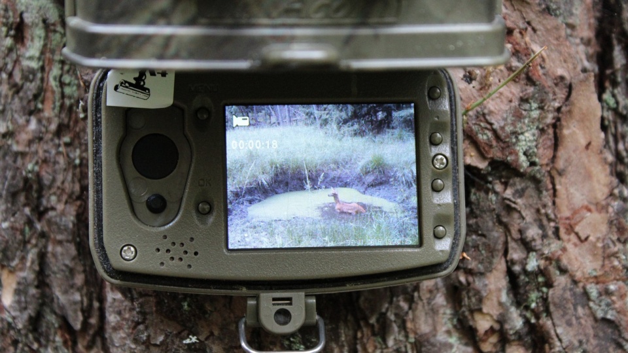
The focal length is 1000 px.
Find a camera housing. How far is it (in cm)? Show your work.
Position in the image: (207, 202)
Endpoints: (91, 195), (460, 171)
Size in the image = √((460 - 91)² + (195 - 171)²) = 370 px
Physical size ≈ 9.7 cm
Distance from the camera = focal length × physical size / size in the image = 1000 × 9.7 / 370 = 26.2 cm
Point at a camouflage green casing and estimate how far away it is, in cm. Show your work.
Position in the image: (209, 185)
Endpoints: (91, 203), (460, 172)
Size in the image = √((460 - 91)² + (203 - 172)²) = 370 px
Physical size ≈ 9.8 cm
Distance from the camera = focal length × physical size / size in the image = 1000 × 9.8 / 370 = 26.5 cm
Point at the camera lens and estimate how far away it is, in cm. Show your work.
Position in the image: (155, 156)
Endpoints: (131, 157), (178, 155)
Size in the image = √((178 - 131)² + (157 - 155)²) = 47 px
Physical size ≈ 1.2 cm
Distance from the camera = focal length × physical size / size in the image = 1000 × 1.2 / 47 = 25.5 cm
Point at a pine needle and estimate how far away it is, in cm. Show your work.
Position in the image: (504, 83)
Endpoints: (462, 115), (547, 48)
Size in the image = √((547 - 462)² + (115 - 48)²) = 108 px
Physical size ≈ 3.0 cm
Distance from the camera = focal length × physical size / size in the image = 1000 × 3.0 / 108 = 27.8 cm
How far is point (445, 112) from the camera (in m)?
0.27
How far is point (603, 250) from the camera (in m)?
0.29
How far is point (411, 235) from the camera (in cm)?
26.8
